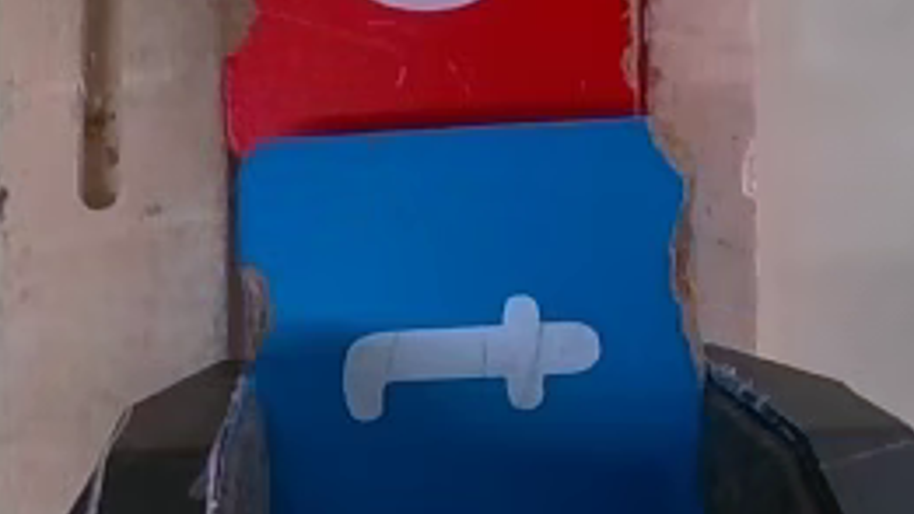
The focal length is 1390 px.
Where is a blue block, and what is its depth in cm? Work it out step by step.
Position in the image: (481, 382)
Edge pixels: (257, 371), (687, 345)
Span in the image = √((687 - 257)² + (371 - 345)²) = 431 px
Physical span ≈ 2.8 cm
Depth = focal length × physical span / span in the image = 1390 × 2.8 / 431 = 9.0 cm
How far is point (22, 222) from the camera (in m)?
0.105
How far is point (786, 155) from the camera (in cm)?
10.7
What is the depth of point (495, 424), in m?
0.090
